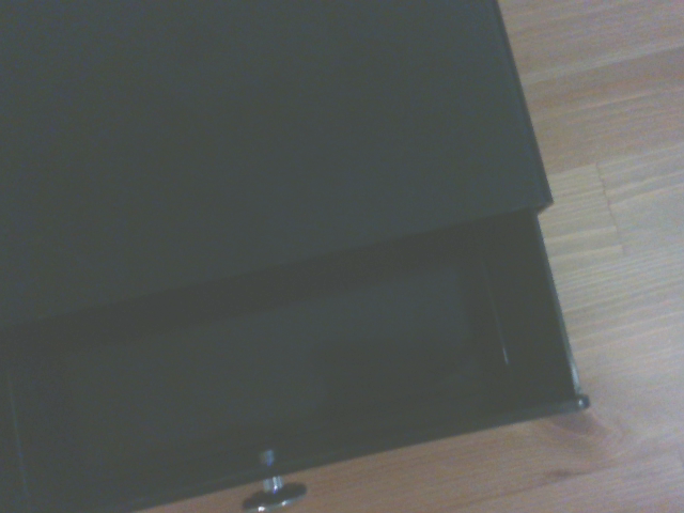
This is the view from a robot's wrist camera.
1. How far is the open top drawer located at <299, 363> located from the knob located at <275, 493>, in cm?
~10.0 centimeters
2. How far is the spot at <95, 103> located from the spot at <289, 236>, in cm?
~5.9 centimeters
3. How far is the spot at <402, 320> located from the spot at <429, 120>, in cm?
~12.6 centimeters
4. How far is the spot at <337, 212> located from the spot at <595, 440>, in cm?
~21.3 centimeters
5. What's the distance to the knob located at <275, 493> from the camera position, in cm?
Approximately 17.1 centimeters.
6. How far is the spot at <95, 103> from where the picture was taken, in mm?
Roughly 161 millimeters.
